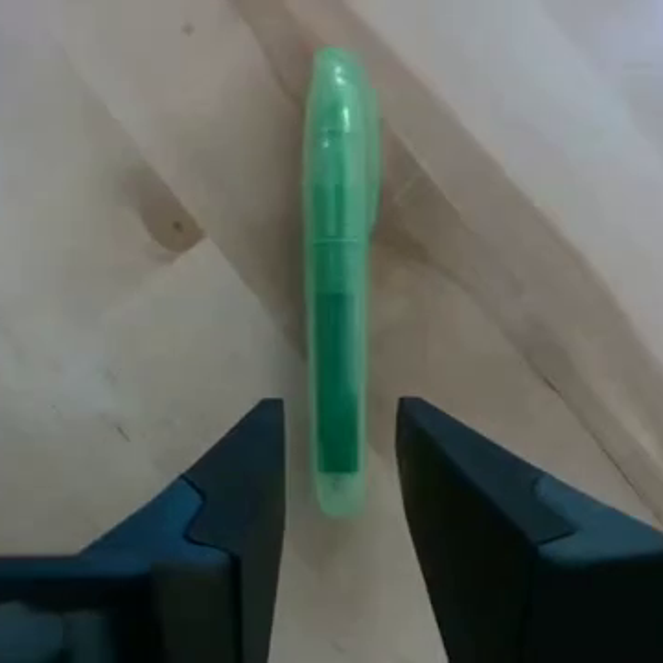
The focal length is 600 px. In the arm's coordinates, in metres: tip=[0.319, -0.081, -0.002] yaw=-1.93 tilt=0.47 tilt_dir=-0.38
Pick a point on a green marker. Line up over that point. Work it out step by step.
Green marker: pixel (334, 277)
Spot straight below the gripper: (348, 426)
Gap right in the picture ≈ -0.002 m
Gap up in the picture ≈ 0.029 m
Picture right, in the arm's axes = (cos(yaw), sin(yaw)) = (cos(-1.93), sin(-1.93)) = (-0.352, -0.936)
Picture up, in the arm's axes = (-sin(yaw), cos(yaw)) = (0.936, -0.352)
Move = gap right × picture right + gap up × picture up = -0.002 × (-0.352, -0.936) + 0.029 × (0.936, -0.352) = (0.028, -0.008) m
Goal = tip + move = (0.319, -0.081) + (0.028, -0.008) = (0.347, -0.089) m
Distance to move = √(0.028² + (-0.008)²) = 0.029 m
Lined up before moving (within 0.02 m)? 0.029 ≥ 0.02, so no
